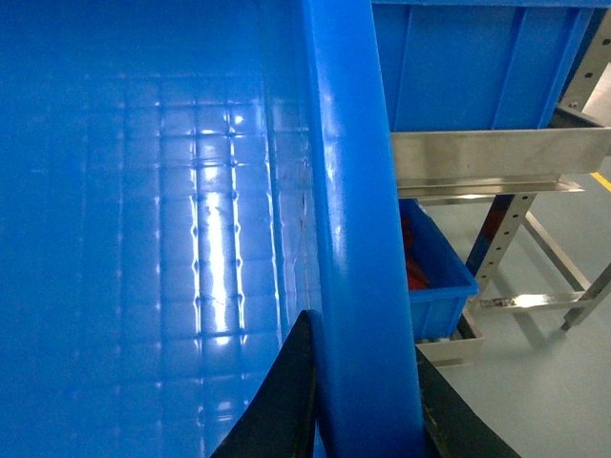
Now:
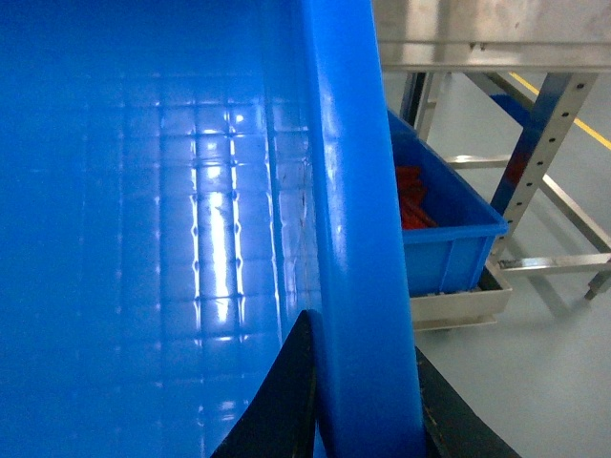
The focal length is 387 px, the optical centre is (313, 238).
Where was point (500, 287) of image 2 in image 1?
[474, 336]
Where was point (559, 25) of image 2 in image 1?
[501, 162]
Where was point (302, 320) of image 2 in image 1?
on the gripper
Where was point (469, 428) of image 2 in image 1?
on the gripper
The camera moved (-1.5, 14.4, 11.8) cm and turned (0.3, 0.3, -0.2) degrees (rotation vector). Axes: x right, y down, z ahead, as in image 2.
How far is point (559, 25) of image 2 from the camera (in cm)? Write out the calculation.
In image 1: (501, 162)
Lens distortion: small
Without the rotation = (501, 162) rotated by (-0.3, -0.3, 0.2) degrees = (499, 165)
Disparity in y = 165 − 25 = 140 px
Pixels from centre = 165 − 238 = -73 px
Depth = (focal length × move down − pixels from centre × move ahead) ÷ disparity = (387 × 14.4 − (-73) × 11.8) ÷ 140 = (5572.8 − (-861.4)) ÷ 140 = 6434.2 ÷ 140 = 46.0 cm
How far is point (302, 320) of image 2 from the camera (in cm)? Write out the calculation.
In image 1: it moves with the camera, so can't triangulate
Depth ≈ 9.1 cm
